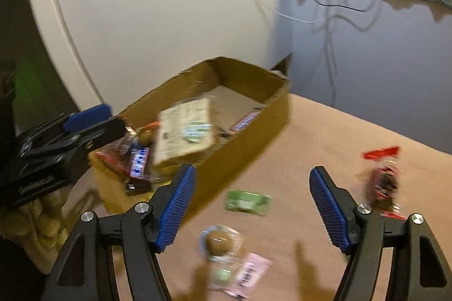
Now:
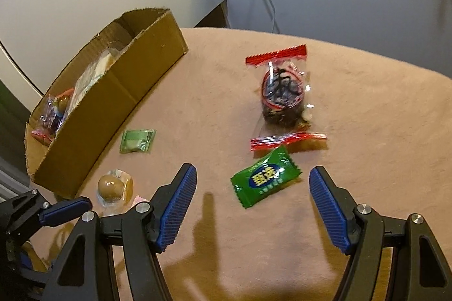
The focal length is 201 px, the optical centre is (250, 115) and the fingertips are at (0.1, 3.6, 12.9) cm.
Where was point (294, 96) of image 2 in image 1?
[393, 189]
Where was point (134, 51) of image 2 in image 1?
[261, 118]
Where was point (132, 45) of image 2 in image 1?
[261, 113]
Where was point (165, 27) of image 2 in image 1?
[285, 98]
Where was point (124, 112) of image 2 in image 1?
[228, 170]
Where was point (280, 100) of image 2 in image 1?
[384, 191]
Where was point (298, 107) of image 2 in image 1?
[393, 196]
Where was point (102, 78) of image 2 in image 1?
[230, 138]
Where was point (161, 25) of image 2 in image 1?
[284, 97]
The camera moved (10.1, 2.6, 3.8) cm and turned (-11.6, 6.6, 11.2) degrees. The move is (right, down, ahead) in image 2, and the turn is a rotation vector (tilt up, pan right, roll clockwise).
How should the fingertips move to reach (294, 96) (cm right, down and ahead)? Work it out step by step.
In image 1: (393, 189)
Lens distortion: too large to triangulate
Estimated depth ≈ 13.8 cm
Right of the camera = (x − centre x) × depth ÷ focal length = (294 − 250) × 13.8 ÷ 201 = 3.0 cm
Down from the camera = (y − centre y) × depth ÷ focal length = (96 − 115) × 13.8 ÷ 201 = -1.3 cm
From the fingertips = (right, down, depth) − fingertips = (3.0, -1.3, 13.8) − (0.1, 3.6, 12.9) = (2.9, -4.9, 0.9) cm
Between the fingers? no
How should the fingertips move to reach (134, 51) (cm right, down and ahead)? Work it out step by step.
In image 1: (261, 118)
Lens distortion: too large to triangulate
Estimated depth ≈ 17.3 cm
Right of the camera ≈ -12.0 cm
Down from the camera ≈ -6.6 cm
From the fingertips = (right, down, depth) − fingertips = (-12.0, -6.6, 17.3) − (0.1, 3.6, 12.9) = (-12.1, -10.2, 4.4) cm
Between the fingers? no
